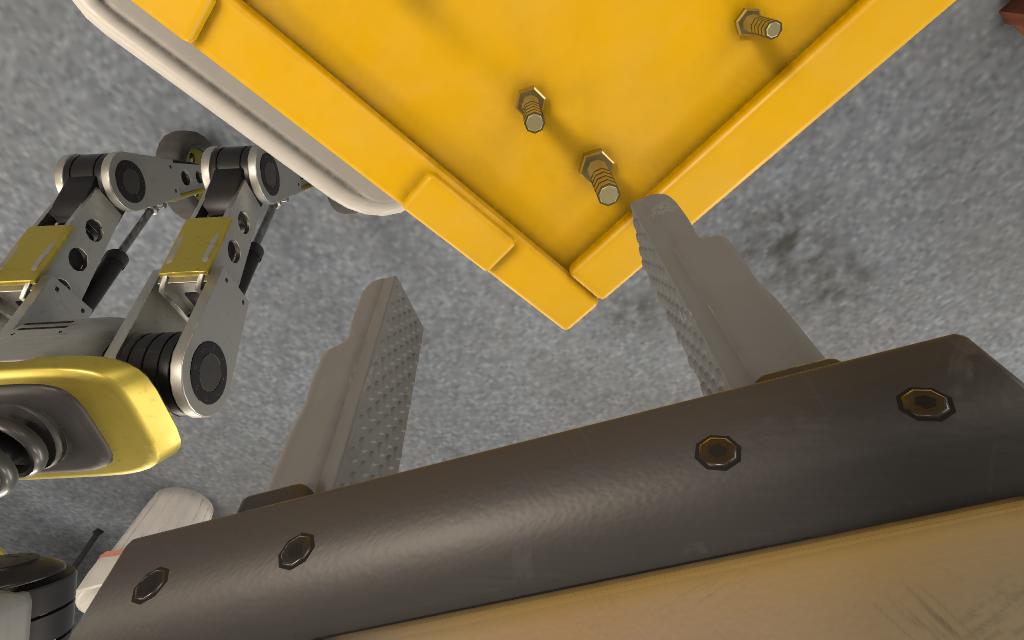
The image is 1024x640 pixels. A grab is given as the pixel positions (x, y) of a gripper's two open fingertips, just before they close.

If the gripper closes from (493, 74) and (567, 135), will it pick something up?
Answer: Yes

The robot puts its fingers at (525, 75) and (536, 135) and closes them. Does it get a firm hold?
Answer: Yes

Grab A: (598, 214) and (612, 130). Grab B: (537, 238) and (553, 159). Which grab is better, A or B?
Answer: A

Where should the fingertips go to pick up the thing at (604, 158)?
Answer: [[597, 207], [602, 138]]

